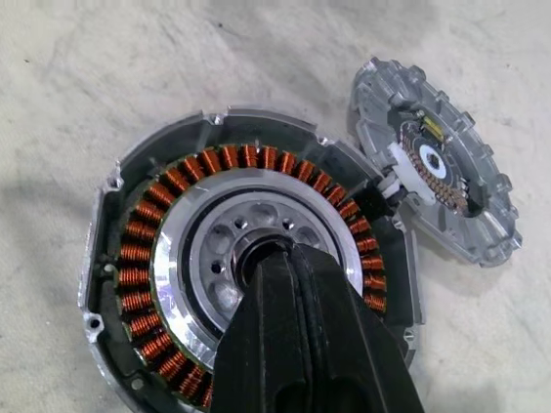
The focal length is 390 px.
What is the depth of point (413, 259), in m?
0.135
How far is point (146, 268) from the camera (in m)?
0.106
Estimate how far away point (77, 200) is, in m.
0.124
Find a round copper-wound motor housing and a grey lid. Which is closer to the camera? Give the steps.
Round copper-wound motor housing: pixel (217, 185), depth ≈ 11.5 cm
Grey lid: pixel (439, 168), depth ≈ 17.5 cm
Compare the depths: 11.5 < 17.5
Answer: round copper-wound motor housing
